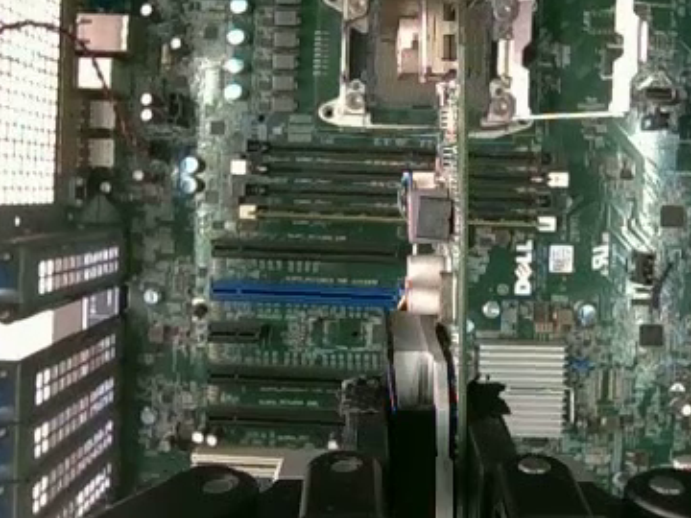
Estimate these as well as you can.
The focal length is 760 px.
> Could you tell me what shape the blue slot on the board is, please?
It is a long, narrow rectangle.
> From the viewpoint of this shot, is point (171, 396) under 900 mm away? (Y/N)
Y
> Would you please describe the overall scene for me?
The view looks down on a green computer motherboard, with rows of slots and many small components across it. A thin upright board or strip runs down through the middle of the view, and dark gripper parts reach in from the bottom. Perforated metal and slotted brackets run along the left side.
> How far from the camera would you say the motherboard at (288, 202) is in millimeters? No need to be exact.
In this image, the depth of the motherboard at (288, 202) is roughly 363 mm.
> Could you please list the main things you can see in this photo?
I can see a green circuit board with memory slots, expansion slots, a silver heatsink, a metal socket bracket, slotted metal brackets at the left, and black gripper parts at the bottom.
